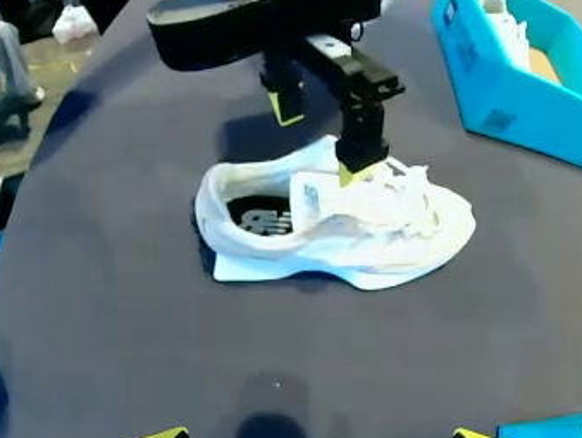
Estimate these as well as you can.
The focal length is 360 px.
Question: What depth would a depth sensor at the camera report for pixel (424,14)?
Answer: 65 centimetres.

Question: Say which is more distant from the camera: pixel (415,380) or pixel (102,90).
Answer: Pixel (102,90).

Question: Tell me the distance from the viewpoint to pixel (451,406).
Answer: 31 centimetres.

Question: Say whether pixel (436,397) is located less than 20 centimetres from the camera that shot this. Return a boolean.
Answer: False

Question: Taking 21 centimetres as the threshold, is pixel (558,237) beyond it from the camera? Return a boolean.
Answer: True

